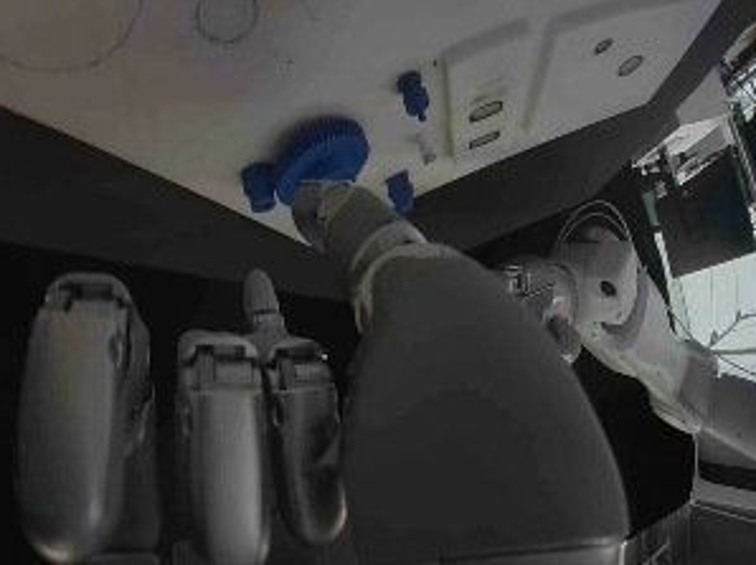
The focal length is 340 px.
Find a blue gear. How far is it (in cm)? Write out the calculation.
Position in the image: (341, 150)
Opposite edges: (278, 172), (366, 141)
Size in pixels = √((366 − 278)² + (172 − 141)²) = 93 px
Real size ≈ 5.4 cm
Depth = focal length × real size ÷ size in pixels = 340 × 5.4 ÷ 93 = 19.7 cm
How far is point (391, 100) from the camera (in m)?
0.18
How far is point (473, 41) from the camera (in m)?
0.15
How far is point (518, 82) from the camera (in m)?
0.18
